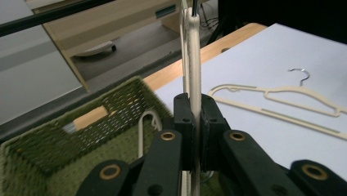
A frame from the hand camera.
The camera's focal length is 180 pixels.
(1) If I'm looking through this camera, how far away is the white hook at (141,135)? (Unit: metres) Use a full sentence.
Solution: From where the picture was taken, the white hook at (141,135) is about 0.402 metres away.
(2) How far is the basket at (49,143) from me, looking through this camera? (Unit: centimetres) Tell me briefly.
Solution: The basket at (49,143) sits 33.0 centimetres from the camera.
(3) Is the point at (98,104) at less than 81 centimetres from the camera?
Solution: Yes
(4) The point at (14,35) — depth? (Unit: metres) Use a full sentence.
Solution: The estimated depth of the point at (14,35) from the camera is 1.048 metres.
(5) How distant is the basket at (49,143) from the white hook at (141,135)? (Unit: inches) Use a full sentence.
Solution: The direct distance between the white hook at (141,135) and the basket at (49,143) works out to 6.9 inches.
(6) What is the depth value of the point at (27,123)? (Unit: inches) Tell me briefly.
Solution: The point at (27,123) sits 53.3 inches from the camera.
